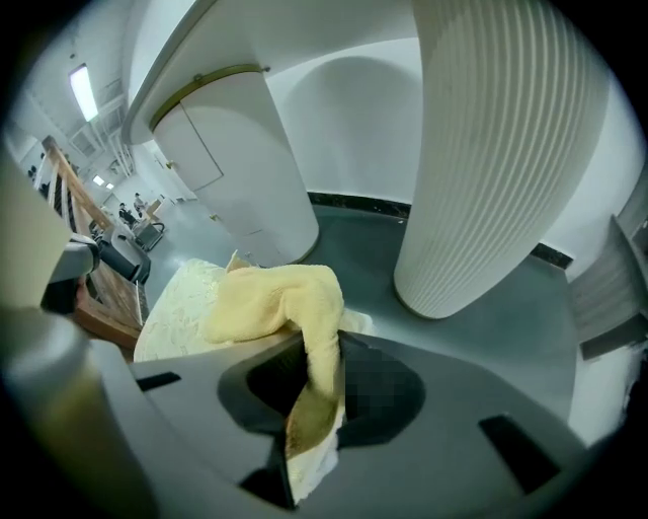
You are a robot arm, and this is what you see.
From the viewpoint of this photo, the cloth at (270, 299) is 107mm away.
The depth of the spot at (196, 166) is 300mm.
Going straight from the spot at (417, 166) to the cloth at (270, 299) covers 704mm.
